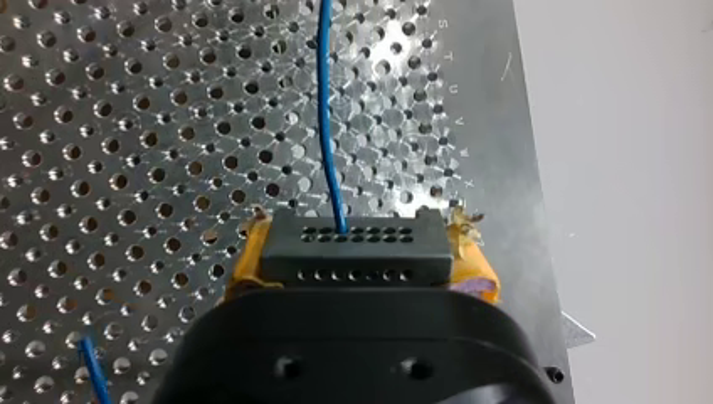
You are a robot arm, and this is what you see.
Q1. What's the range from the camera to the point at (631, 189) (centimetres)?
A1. I'd say 76.2 cm.

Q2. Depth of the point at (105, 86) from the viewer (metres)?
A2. I'd say 0.288 m.

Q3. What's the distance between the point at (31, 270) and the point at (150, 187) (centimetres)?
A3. It comes to 7.9 cm.

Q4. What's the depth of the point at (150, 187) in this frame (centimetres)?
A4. The depth is 29.5 cm.

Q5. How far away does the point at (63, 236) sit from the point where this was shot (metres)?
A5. Around 0.287 m.

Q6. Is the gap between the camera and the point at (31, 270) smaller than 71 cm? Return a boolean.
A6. true

